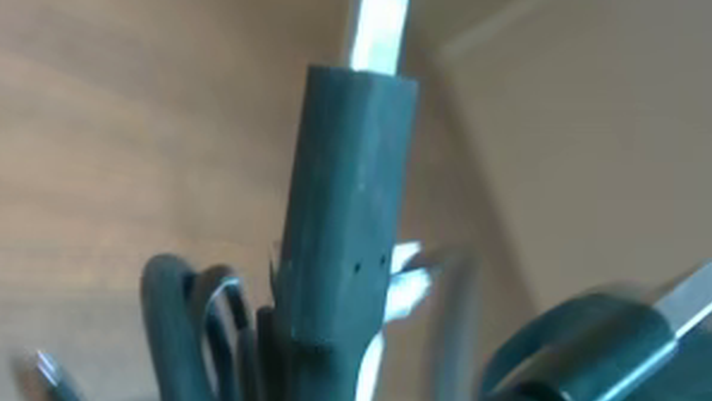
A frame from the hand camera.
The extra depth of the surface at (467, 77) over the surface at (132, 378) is 65.4cm.
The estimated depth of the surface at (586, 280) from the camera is 94.2cm.
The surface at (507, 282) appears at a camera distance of 91.4cm.
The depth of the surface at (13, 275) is 37.0cm.
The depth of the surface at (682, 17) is 92.1cm.
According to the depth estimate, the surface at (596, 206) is 94.7cm from the camera.
